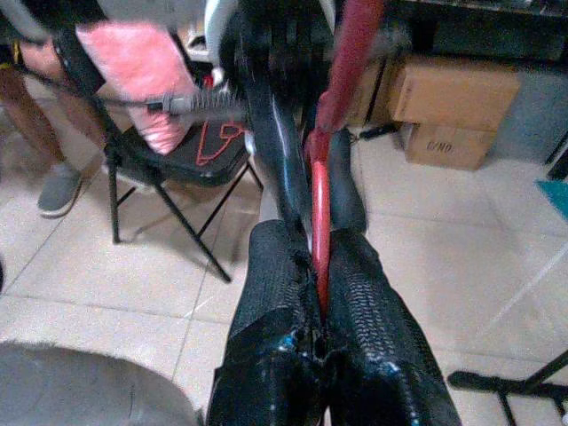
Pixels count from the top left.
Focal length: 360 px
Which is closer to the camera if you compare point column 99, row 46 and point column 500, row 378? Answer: point column 99, row 46
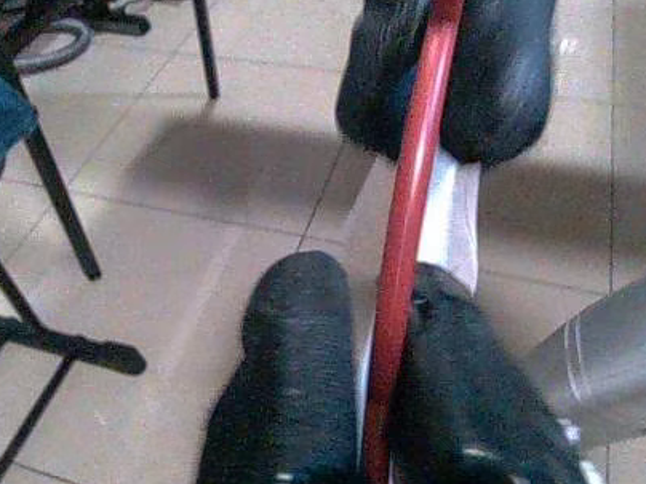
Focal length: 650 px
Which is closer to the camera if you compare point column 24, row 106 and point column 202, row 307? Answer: point column 24, row 106
